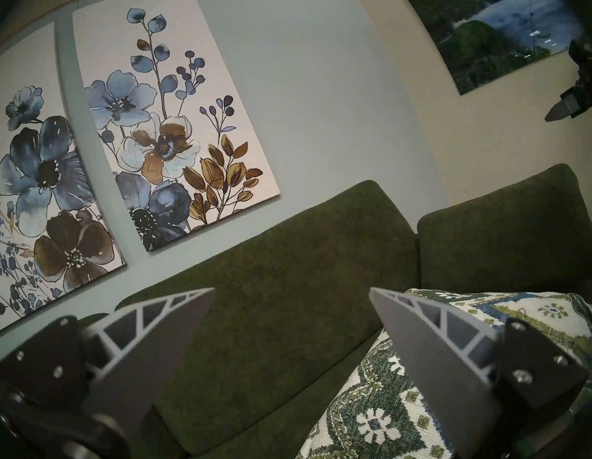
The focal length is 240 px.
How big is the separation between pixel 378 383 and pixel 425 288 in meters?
0.515

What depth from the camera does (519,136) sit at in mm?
1119

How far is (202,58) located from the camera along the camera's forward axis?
0.975m

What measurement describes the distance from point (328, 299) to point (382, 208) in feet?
1.338

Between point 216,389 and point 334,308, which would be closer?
point 216,389

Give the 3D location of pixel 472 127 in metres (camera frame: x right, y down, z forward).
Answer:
(1.087, -0.625, 1.337)

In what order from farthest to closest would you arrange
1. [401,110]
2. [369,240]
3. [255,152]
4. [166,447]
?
[401,110]
[255,152]
[369,240]
[166,447]

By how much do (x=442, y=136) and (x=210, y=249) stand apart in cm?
162.0

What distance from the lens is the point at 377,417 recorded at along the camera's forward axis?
24.8 cm

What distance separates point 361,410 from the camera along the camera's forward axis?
273 mm

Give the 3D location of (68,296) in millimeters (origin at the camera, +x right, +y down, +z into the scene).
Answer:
(-862, 258, 757)

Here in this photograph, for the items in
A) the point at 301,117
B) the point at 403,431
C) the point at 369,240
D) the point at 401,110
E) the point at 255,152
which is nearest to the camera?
the point at 403,431

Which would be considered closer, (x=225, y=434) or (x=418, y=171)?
(x=225, y=434)

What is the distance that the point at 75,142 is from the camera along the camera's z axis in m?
0.766

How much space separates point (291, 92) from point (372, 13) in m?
1.019

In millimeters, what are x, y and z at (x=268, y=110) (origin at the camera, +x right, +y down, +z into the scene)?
(-129, -576, 1129)

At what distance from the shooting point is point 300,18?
4.048ft

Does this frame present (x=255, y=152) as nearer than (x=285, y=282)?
No

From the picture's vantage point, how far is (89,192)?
2.592 feet

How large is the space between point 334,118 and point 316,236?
82.9 centimetres

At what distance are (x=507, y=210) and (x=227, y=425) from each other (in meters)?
0.875

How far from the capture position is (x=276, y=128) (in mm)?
1143

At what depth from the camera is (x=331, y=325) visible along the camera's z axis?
0.662 m
